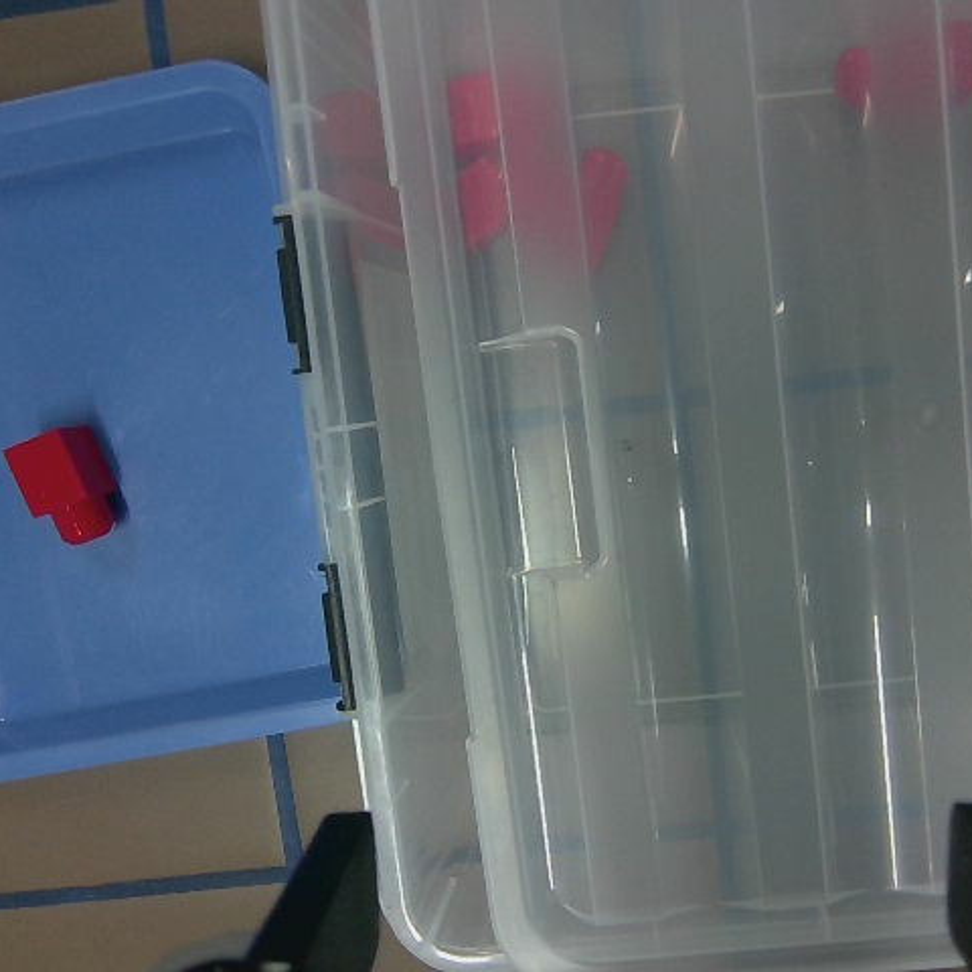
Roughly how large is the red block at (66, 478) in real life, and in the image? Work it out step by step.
Physical size ≈ 5.8 cm
Endpoints: (46, 432), (94, 540)
Apparent size = √((94 - 46)² + (540 - 432)²) = 118 px
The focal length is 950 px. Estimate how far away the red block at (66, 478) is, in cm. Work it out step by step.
Distance = focal length × physical size / apparent size = 950 × 5.8 / 118 = 46.7 cm
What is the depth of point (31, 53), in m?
0.465
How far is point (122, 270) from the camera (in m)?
0.475
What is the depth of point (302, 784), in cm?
50.1
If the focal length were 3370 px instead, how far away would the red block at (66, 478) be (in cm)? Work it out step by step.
Distance = focal length × physical size / apparent size = 3370 × 5.8 / 118 = 165.6 cm
